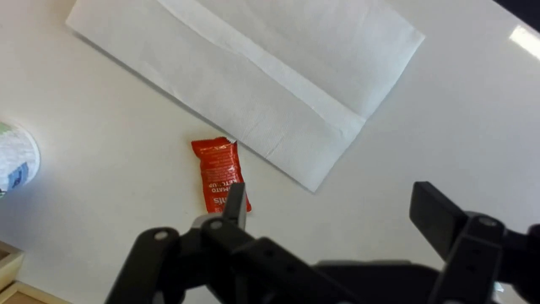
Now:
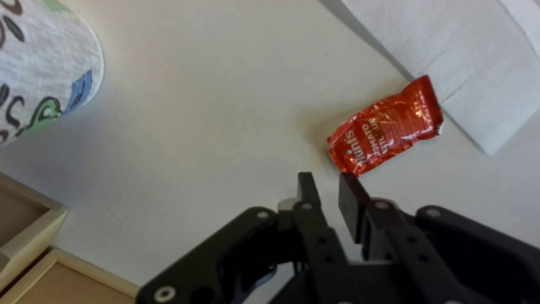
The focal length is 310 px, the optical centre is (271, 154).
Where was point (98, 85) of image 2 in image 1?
[36, 169]
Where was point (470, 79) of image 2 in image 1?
[282, 139]
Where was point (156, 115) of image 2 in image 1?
[77, 184]
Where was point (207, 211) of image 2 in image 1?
[120, 246]
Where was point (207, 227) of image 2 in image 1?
[121, 258]
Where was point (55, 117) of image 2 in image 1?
[1, 195]
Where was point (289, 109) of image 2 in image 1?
[164, 171]
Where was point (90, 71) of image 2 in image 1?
[25, 163]
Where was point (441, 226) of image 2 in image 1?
on the gripper
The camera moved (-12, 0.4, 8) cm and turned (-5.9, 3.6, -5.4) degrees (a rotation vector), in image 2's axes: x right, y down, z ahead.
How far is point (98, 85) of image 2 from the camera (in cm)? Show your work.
Same point in image 1: (36, 169)
Lens distortion: small
With the camera's turn undone = (36, 169) rotated by (5.9, -3.6, 5.4) degrees = (4, 113)
Disparity in x = 4 - 98 = -94 px
Pixels from centre = 4 - 271 = -267 px
Depth = (focal length * move right - pixels from centre * move ahead) / disparity = (310 * (-12) - (-267) * 8) / (-94) = (-3720 - (-2136)) / (-94) = -1584 / (-94) = 16.9 cm
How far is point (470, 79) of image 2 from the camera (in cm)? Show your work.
Same point in image 1: (282, 139)
Lens distortion: small
With the camera's turn undone = (282, 139) rotated by (5.9, -3.6, 5.4) degrees = (265, 107)
Disparity in x = 265 - 470 = -205 px
Pixels from centre = 265 - 271 = -6 px
Depth = (focal length * move right - pixels from centre * move ahead) / disparity = (310 * (-12) - (-6) * 8) / (-205) = (-3720 - (-48)) / (-205) = -3672 / (-205) = 17.9 cm
